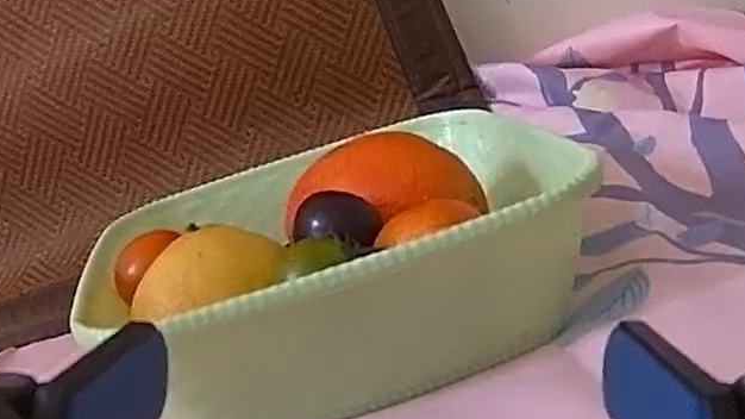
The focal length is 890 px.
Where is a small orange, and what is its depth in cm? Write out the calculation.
Pixel: (424, 219)
Endpoints: (378, 237), (468, 203)
Size in pixels = √((468 - 378)² + (237 - 203)²) = 96 px
Physical size ≈ 2.8 cm
Distance = focal length × physical size / size in pixels = 890 × 2.8 / 96 = 26.0 cm
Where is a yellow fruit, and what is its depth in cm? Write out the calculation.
Pixel: (219, 263)
Endpoints: (137, 287), (277, 244)
Size in pixels = √((277 - 137)² + (287 - 244)²) = 146 px
Physical size ≈ 4.5 cm
Distance = focal length × physical size / size in pixels = 890 × 4.5 / 146 = 27.4 cm
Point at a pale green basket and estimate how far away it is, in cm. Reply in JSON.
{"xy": [371, 332], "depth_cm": 24.6}
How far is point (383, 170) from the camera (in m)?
0.297
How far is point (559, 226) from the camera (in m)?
0.252
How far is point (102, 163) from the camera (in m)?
0.486
